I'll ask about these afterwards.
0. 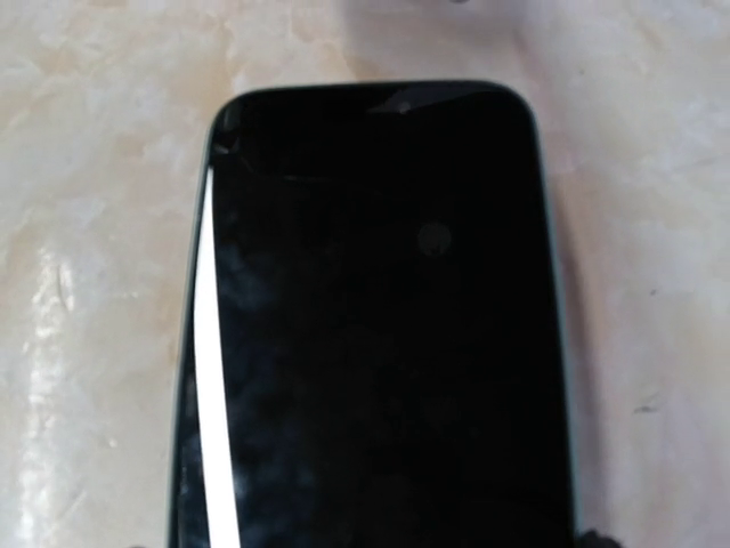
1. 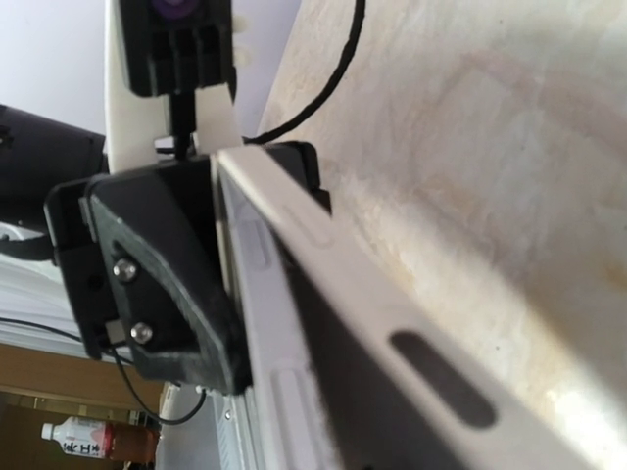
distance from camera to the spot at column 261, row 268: 0.085 m.
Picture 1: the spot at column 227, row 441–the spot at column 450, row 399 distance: 0.464 m.
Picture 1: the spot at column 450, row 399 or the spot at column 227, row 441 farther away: The spot at column 227, row 441.
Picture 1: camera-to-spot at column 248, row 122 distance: 0.686 m.
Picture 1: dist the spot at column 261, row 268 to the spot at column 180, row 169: 0.081 m.
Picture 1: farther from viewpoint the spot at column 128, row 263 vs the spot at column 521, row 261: The spot at column 521, row 261.
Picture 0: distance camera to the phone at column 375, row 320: 0.103 m.
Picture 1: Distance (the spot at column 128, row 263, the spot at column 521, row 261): 0.136 m.
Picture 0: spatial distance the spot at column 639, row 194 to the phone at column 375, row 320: 0.123 m.
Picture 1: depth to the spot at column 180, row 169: 0.155 m.
